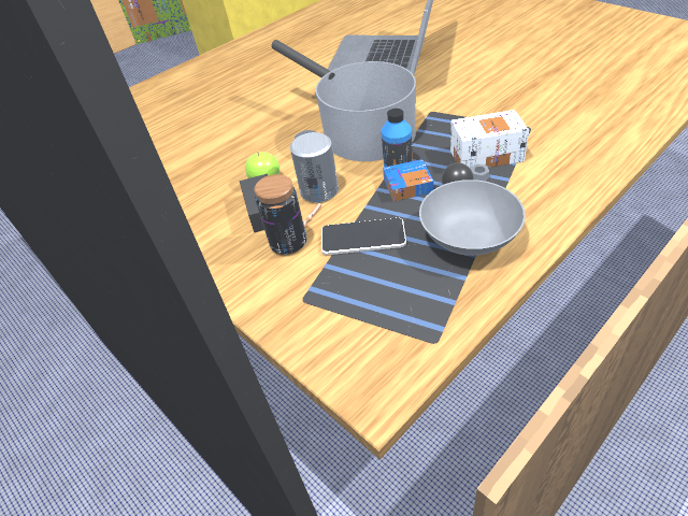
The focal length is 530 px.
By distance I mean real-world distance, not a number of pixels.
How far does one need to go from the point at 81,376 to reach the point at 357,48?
1.265 metres

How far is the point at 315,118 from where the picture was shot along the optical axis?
1209 mm

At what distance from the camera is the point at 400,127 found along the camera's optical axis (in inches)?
38.13

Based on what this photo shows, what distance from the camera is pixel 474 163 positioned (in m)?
1.002

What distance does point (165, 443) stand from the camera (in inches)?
58.06

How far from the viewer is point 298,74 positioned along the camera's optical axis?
1.368 m

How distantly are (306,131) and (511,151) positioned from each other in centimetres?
42.8

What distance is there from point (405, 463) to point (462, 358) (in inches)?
28.73

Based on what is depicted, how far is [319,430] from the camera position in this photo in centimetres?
144.2

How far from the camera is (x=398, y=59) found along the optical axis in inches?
52.75

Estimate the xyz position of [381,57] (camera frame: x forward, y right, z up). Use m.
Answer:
(1.360, 0.096, 0.514)

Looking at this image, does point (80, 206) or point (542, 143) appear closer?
point (80, 206)

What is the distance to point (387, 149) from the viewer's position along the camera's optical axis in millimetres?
999

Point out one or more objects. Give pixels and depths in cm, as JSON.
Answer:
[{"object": "can", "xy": [314, 167], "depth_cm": 93.7}, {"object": "phone", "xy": [362, 235], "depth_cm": 90.9}, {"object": "bowl", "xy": [472, 216], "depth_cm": 91.5}, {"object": "box", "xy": [489, 139], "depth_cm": 96.6}]

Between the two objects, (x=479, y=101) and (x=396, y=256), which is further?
(x=479, y=101)

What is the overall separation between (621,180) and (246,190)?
2.249 feet

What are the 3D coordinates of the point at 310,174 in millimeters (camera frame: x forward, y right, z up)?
(949, -59, 148)
